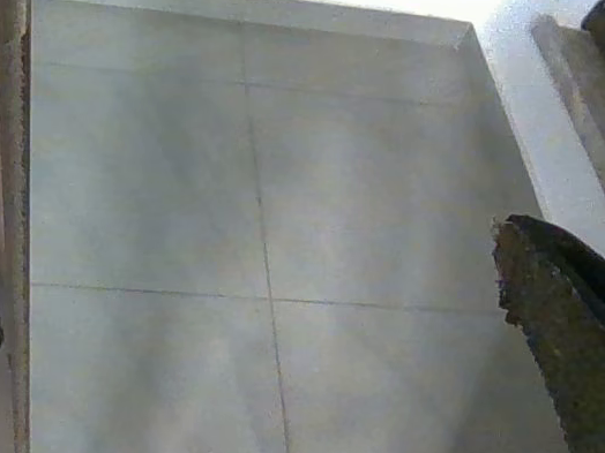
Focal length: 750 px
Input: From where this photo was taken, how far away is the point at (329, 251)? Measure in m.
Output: 1.44 meters
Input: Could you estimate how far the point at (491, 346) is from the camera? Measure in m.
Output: 1.42 meters
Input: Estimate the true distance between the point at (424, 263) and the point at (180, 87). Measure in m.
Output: 0.62 meters
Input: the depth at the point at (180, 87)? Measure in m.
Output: 1.58 meters
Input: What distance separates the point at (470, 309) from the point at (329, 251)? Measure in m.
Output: 0.28 meters
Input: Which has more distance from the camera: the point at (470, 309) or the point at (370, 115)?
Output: the point at (370, 115)
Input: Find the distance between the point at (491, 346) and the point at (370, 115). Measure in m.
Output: 0.56 meters
